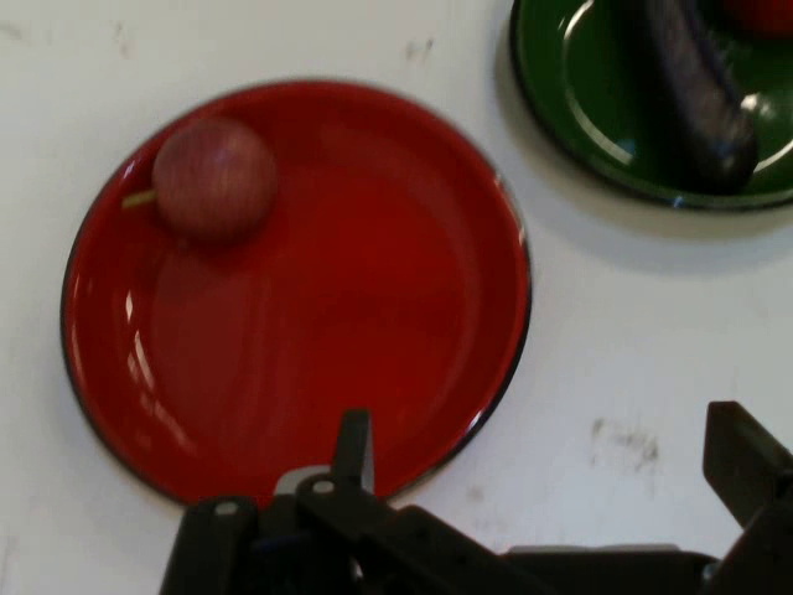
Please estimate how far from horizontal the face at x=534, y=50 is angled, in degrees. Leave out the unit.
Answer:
48
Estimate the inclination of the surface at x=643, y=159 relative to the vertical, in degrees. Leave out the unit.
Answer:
84
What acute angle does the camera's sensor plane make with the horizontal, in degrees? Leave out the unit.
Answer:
21
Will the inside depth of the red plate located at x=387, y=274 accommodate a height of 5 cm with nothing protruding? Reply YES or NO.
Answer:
NO
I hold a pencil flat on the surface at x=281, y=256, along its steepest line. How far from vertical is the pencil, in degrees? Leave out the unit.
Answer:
89
